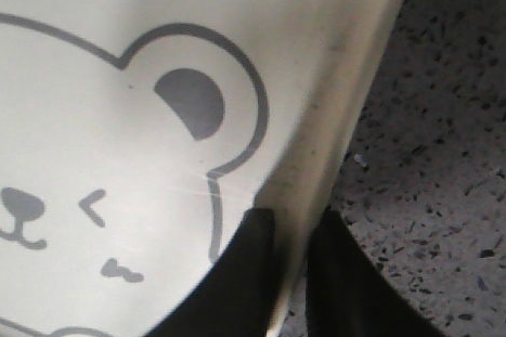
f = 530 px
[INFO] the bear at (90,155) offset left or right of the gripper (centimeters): left by 5
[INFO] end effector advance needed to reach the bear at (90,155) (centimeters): 2
